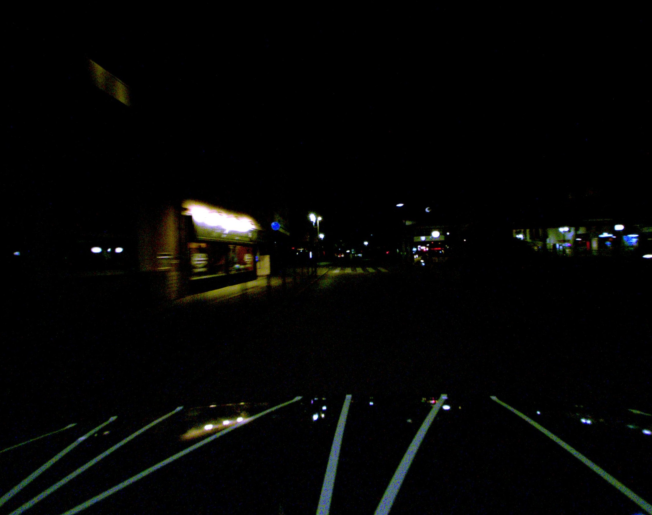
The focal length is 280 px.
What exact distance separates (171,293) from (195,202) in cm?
367

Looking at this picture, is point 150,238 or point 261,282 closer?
point 150,238

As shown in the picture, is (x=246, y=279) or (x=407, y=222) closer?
(x=246, y=279)

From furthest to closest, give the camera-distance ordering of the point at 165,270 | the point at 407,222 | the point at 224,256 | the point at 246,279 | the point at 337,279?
the point at 407,222 > the point at 337,279 > the point at 246,279 > the point at 224,256 > the point at 165,270

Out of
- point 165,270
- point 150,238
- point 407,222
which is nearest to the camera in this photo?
point 150,238

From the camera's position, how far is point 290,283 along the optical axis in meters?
15.6

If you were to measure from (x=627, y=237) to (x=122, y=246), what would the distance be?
53.8 meters

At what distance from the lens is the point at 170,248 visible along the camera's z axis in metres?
10.1

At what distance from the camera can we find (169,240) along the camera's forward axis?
10.1 metres

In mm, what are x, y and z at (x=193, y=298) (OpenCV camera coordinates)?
(-5011, 1544, 11231)

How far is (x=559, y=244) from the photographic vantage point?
4807cm

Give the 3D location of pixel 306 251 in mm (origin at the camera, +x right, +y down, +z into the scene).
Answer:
(-3837, -1324, 59509)

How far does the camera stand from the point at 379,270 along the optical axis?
81.8ft

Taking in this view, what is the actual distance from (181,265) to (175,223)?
1516mm

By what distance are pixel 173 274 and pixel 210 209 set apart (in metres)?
3.57

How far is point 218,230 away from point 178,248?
239 centimetres

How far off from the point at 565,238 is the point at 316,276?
146 feet

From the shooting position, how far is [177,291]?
10.3 metres

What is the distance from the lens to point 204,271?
14021 millimetres

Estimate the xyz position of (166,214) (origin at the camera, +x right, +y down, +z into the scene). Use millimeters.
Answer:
(-5307, -1456, 9948)

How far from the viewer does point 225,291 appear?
43.2 feet

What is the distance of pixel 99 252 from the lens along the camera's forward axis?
26.6ft
